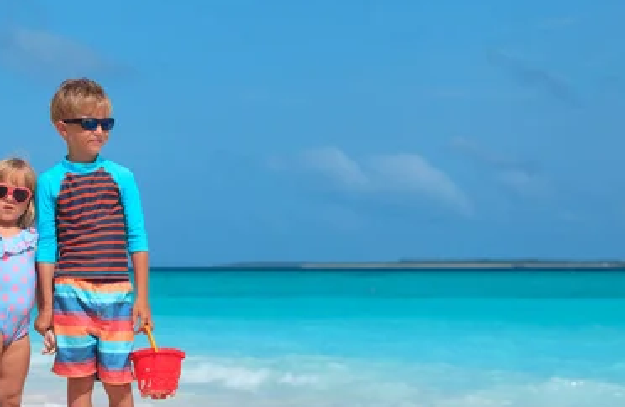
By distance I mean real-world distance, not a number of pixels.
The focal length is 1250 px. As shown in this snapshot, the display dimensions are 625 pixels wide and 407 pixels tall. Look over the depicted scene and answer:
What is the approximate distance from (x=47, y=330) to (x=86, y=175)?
2.04ft

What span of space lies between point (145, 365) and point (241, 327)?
51.7ft

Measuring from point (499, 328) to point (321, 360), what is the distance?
22.8ft

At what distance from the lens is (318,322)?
2212 cm

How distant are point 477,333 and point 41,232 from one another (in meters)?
14.4

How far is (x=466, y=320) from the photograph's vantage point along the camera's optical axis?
22658 mm

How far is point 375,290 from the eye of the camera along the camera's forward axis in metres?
43.2

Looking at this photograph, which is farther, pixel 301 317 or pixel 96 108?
pixel 301 317

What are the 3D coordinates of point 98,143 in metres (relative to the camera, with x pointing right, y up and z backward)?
(-0.84, 0.23, -4.88)

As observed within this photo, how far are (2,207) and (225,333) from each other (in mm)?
14096

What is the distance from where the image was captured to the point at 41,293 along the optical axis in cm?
483

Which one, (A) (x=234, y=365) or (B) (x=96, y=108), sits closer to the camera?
(B) (x=96, y=108)

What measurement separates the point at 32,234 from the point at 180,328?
1548 centimetres

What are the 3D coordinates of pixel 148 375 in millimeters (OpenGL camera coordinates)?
(-628, -661, -4777)

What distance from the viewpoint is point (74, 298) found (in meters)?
4.78

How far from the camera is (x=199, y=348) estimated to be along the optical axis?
15.9m

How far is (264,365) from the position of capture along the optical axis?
511 inches

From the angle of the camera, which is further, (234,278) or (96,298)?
(234,278)

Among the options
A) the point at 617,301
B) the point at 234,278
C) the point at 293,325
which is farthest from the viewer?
the point at 234,278

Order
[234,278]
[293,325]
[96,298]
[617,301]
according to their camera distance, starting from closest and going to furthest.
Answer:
1. [96,298]
2. [293,325]
3. [617,301]
4. [234,278]

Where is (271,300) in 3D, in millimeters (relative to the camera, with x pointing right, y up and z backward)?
(-1098, -2572, -33292)

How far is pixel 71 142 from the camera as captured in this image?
16.1 feet

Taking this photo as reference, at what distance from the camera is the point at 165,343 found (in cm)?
1664
